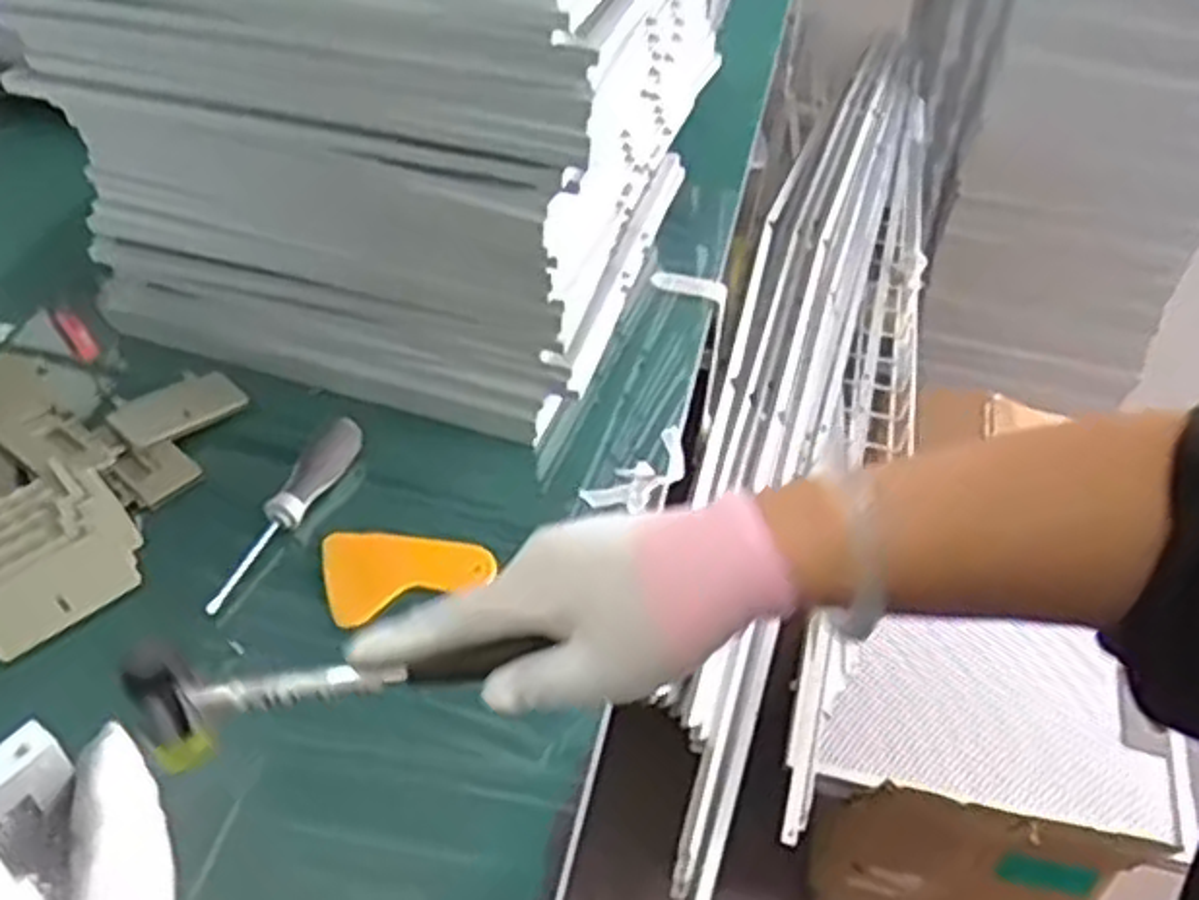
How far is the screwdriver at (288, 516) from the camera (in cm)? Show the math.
Edge pixels: (362, 431), (204, 610)
Actual span across the view ≈ 15.1 cm
Apparent span = √((362 - 204)² + (610 - 431)²) = 239 px
Focal length ≈ 1080 px
Depth = focal length · actual span / apparent span = 1080 · 15.1 / 239 = 68.2 cm
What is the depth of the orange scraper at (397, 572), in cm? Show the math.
Edge pixels: (329, 613), (494, 555)
Actual span across the view ≈ 10.8 cm
Apparent span = √((494 - 329)² + (613 - 555)²) = 175 px
Depth = focal length · actual span / apparent span = 1080 · 10.8 / 175 = 66.7 cm
